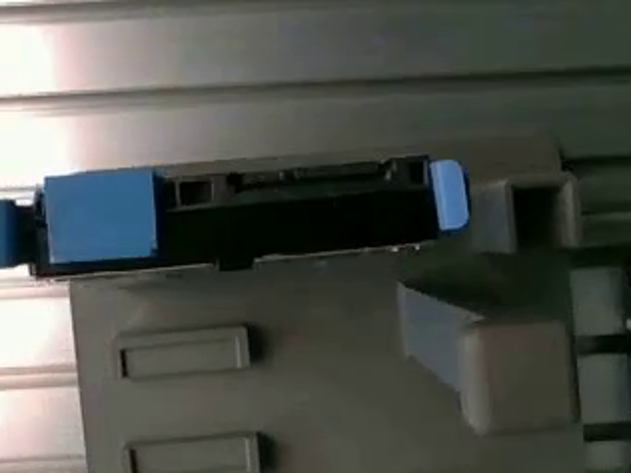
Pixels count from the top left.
- What's the range from the camera to the disk @ column 236, row 208 in centimeters?
- 19.2 cm.
- Is point column 10, row 244 in excess of 30 cm from the lens?
- No.
- Of point column 188, row 220 and point column 608, row 228, which one is farther from the camera?
- Point column 608, row 228.
- I wonder if point column 492, row 160 is further away from the camera than point column 456, row 328.
- Yes.
- Based on this photo, what's the distance between point column 10, row 244 and the disk @ column 236, row 208 in centimeters?
- 5.4 cm.
- How far into the scene is point column 626, row 130, counting from the camera in centimeters?
- 35.9 cm.
